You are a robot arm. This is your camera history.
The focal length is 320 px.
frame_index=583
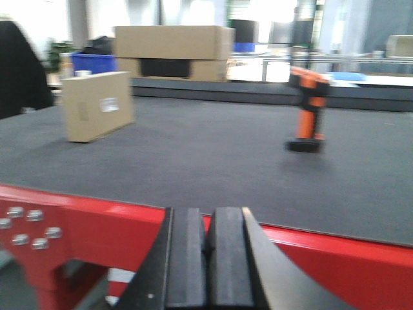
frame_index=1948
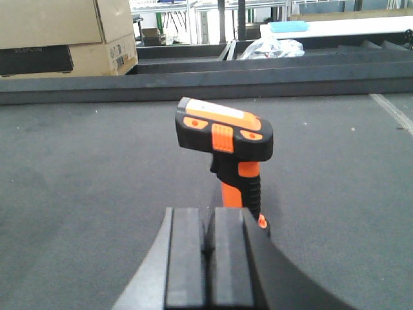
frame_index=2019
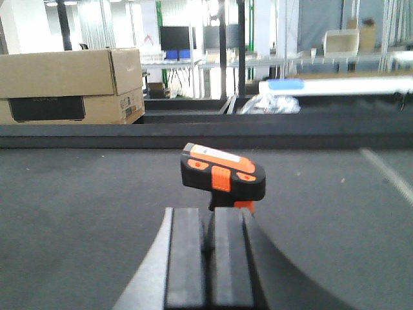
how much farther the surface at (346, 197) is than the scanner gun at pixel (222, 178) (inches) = 10.7
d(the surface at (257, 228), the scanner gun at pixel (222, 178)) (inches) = 10.6
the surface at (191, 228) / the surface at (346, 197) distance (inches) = 24.4
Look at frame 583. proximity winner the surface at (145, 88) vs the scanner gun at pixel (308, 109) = scanner gun at pixel (308, 109)
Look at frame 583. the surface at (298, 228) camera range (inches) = 16.3
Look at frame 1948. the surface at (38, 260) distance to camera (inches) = 16.2
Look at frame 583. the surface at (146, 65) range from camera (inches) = 62.9
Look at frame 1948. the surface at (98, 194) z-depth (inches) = 21.1
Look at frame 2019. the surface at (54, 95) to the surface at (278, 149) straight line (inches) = 27.9
